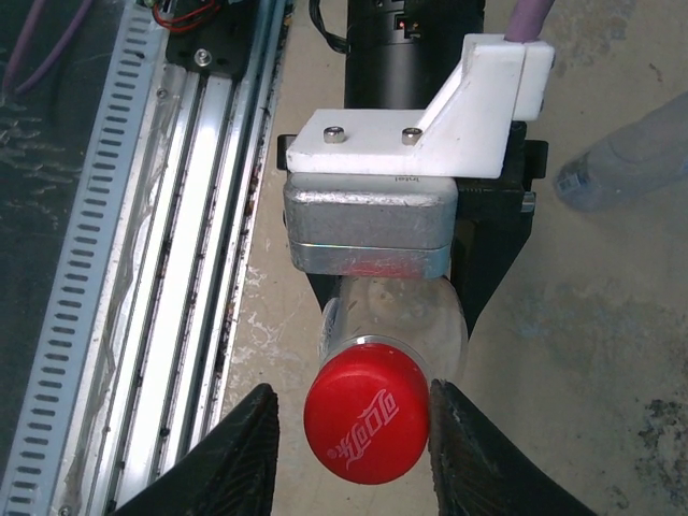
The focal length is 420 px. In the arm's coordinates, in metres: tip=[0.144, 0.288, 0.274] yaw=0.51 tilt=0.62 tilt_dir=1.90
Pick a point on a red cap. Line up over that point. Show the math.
Red cap: at (368, 413)
Going straight down, the gripper lands at: (350, 399)
Error right in the picture ≈ 0.004 m
Error up in the picture ≈ -0.002 m
Picture right, in the arm's axes = (cos(yaw), sin(yaw)) = (cos(0.51), sin(0.51)) = (0.873, 0.488)
Picture up, in the arm's axes = (-sin(yaw), cos(yaw)) = (-0.488, 0.873)
Move = error right × picture right + error up × picture up = 0.004 × (0.873, 0.488) + (-0.002) × (-0.488, 0.873) = (0.004, 0.000) m
Goal = tip + move = (0.144, 0.288) + (0.004, 0.000) = (0.148, 0.288) m
Distance to move = √(0.004² + 0.000²) = 0.004 m
Lined up to begin with (within 0.02 m)? 0.004 < 0.02, so yes
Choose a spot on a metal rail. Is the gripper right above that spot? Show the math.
Metal rail: at (162, 215)
Going straight down, the gripper lands at: (350, 399)
Error right in the picture ≈ -0.129 m
Error up in the picture ≈ 0.101 m
Picture right, in the arm's axes = (cos(yaw), sin(yaw)) = (cos(0.51), sin(0.51)) = (0.873, 0.488)
Picture up, in the arm's axes = (-sin(yaw), cos(yaw)) = (-0.488, 0.873)
Move = error right × picture right + error up × picture up = -0.129 × (0.873, 0.488) + 0.101 × (-0.488, 0.873) = (-0.162, 0.025) m
Goal = tip + move = (0.144, 0.288) + (-0.162, 0.025) = (-0.018, 0.313) m
Distance to move = √((-0.162)² + 0.025²) = 0.164 m
Lined up (within 0.02 m)? 0.164 ≥ 0.02, so no
